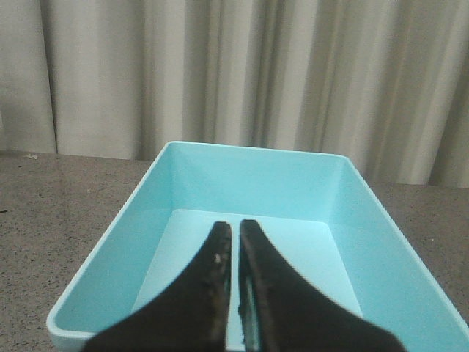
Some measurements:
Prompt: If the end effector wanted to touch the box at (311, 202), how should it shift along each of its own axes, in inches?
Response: The gripper should go 4.4 in to the right, 6.1 in down and 13.7 in forward.

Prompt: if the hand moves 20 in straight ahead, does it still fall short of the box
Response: No.

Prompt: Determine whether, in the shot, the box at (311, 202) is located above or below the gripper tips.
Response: The box at (311, 202) appears above the gripper tips in the shot.

